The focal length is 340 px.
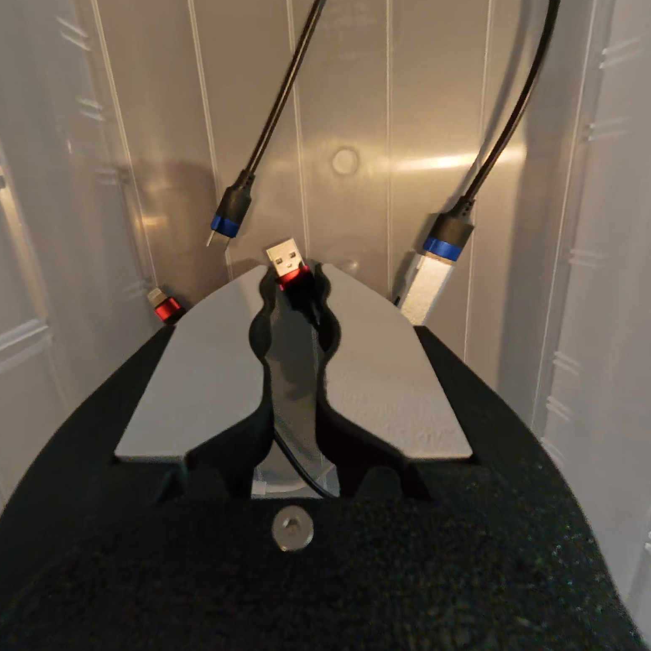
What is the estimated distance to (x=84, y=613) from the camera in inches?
1.64

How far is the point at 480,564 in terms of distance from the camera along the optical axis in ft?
0.165

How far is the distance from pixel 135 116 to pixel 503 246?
0.156 m

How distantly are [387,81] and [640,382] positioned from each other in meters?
0.139

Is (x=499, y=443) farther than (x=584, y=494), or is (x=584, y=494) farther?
(x=584, y=494)

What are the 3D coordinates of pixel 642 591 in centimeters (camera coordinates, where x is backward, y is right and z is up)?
(-14.3, 11.4, -9.5)

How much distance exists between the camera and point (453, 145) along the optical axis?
0.129 meters

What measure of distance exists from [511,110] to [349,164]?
6.1 centimetres

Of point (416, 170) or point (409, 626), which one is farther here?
point (416, 170)

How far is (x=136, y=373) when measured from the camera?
0.077 metres

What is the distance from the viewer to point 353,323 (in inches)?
3.77

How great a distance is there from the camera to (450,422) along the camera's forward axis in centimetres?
7.3

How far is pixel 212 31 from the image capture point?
4.31 inches

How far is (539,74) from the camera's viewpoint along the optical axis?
0.115 metres

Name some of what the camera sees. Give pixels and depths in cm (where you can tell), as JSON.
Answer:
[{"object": "small blue-banded plug", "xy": [229, 212], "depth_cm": 12.7}, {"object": "white hub", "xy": [428, 289], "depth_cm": 14.3}, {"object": "clear plastic bin", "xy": [3, 115]}]

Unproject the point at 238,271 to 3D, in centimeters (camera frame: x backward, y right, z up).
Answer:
(-14.4, -3.9, 2.5)

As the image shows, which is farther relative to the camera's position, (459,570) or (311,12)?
(311,12)

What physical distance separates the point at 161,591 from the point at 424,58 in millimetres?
160
